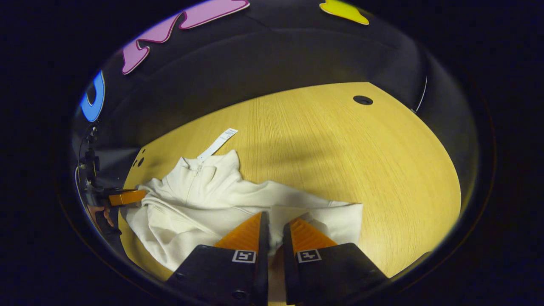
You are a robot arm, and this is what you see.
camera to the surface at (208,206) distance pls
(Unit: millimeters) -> About 202 millimeters.
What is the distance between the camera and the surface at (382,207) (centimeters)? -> Somewhere near 13.9 centimeters.
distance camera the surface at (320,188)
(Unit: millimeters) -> Looks like 193 millimeters.
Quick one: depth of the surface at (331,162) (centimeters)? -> I'd estimate 21.5 centimeters.
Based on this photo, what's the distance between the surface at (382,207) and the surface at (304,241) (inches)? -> Around 5.7 inches, point to point.
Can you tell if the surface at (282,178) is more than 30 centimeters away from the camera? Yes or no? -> No
